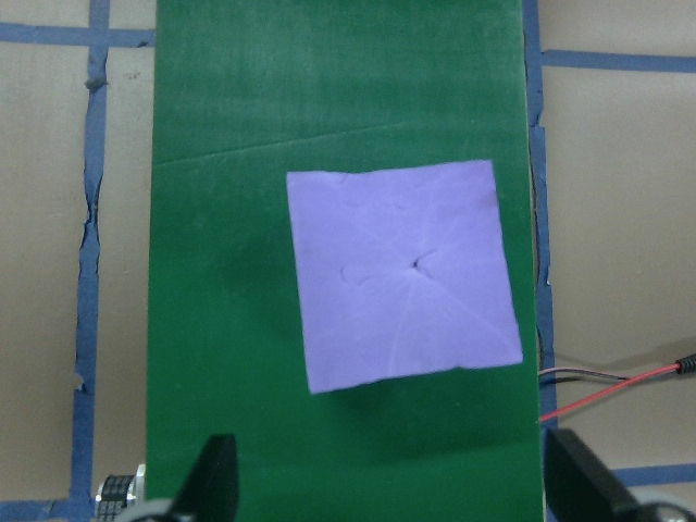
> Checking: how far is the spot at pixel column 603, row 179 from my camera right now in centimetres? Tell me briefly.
27.9 cm.
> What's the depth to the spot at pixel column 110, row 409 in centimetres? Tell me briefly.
Around 24.6 cm.
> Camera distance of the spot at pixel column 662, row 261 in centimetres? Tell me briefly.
Somewhere near 27.7 cm.
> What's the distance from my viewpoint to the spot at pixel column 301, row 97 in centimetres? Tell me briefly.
Its depth is about 19.4 cm.
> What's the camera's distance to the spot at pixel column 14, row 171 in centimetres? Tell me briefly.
Looks like 25.4 cm.
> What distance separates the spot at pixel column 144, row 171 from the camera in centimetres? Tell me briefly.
The depth is 26.0 cm.
